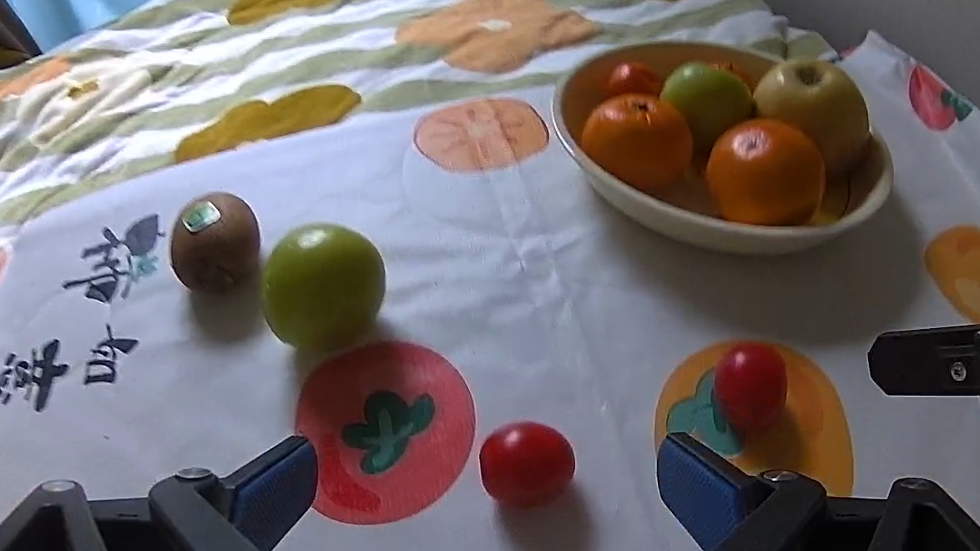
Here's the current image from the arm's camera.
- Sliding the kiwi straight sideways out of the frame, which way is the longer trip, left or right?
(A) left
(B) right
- B
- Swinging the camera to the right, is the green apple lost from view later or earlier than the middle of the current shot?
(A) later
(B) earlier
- B
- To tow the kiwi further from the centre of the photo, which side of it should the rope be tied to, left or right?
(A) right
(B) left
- B
